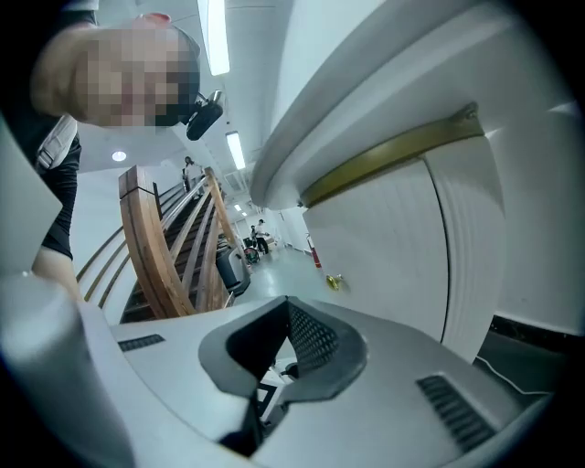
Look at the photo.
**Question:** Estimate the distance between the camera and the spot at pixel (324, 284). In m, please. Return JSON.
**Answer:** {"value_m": 1.42}

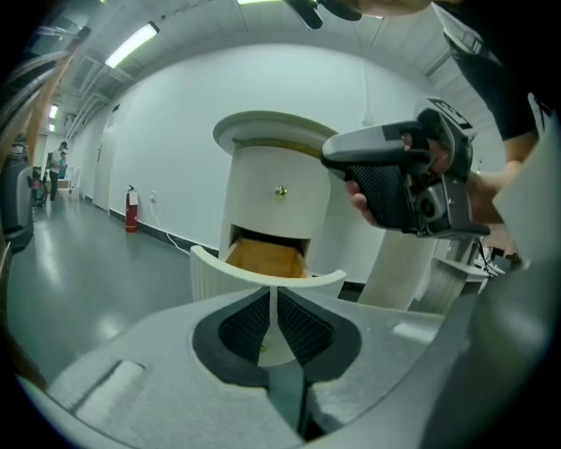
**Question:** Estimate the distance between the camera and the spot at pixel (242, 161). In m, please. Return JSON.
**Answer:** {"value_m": 0.34}

